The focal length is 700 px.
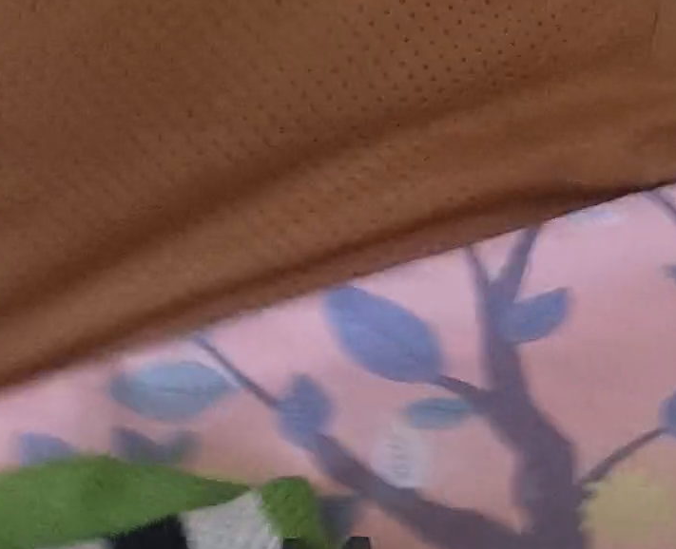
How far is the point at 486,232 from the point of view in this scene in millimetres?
246

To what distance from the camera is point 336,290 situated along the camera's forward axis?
24.3 cm

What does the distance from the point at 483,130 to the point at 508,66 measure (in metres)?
0.027

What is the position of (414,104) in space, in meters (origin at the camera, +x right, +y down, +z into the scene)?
(0.024, -0.055, 0.227)

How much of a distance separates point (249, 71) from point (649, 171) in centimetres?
15.0

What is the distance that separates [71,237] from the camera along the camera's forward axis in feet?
0.723

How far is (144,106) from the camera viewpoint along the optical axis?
8.33 inches

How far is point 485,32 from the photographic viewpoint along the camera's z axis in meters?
0.232

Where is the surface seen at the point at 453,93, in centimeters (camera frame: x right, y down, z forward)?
(3.8, -6.1, 23.1)

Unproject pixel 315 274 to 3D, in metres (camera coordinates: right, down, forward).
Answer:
(-0.008, 0.000, 0.239)

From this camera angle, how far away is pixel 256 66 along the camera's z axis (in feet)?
0.707

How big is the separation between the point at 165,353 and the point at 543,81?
0.532 feet

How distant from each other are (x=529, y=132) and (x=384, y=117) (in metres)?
0.050

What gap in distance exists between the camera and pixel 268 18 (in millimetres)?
214

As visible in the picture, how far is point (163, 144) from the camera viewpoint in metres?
0.217

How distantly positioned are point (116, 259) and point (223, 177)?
1.73 inches

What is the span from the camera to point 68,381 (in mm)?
237

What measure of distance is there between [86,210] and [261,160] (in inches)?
2.27
